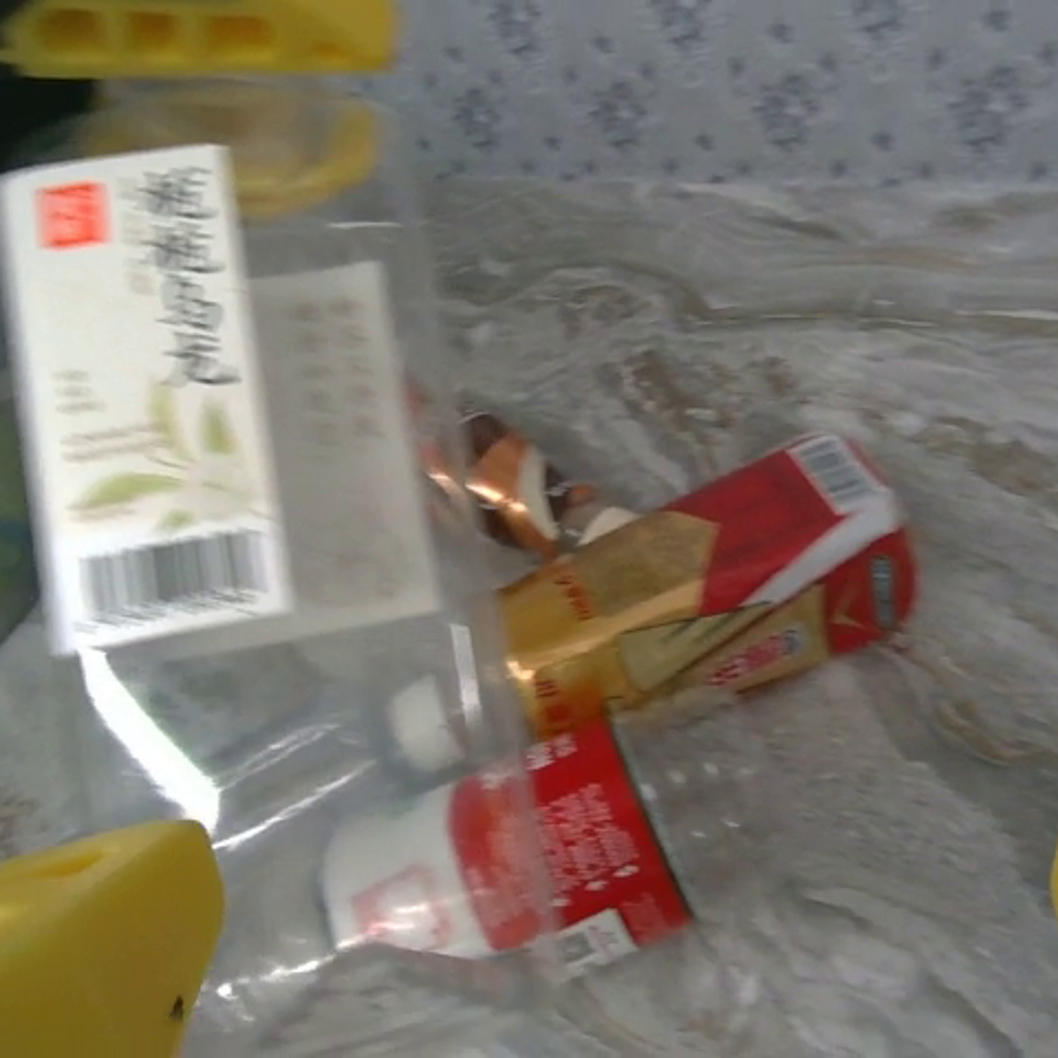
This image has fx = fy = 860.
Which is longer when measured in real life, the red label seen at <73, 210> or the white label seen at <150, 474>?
The white label
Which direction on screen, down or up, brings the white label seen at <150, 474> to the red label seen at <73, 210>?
Up
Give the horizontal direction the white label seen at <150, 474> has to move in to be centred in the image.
Right
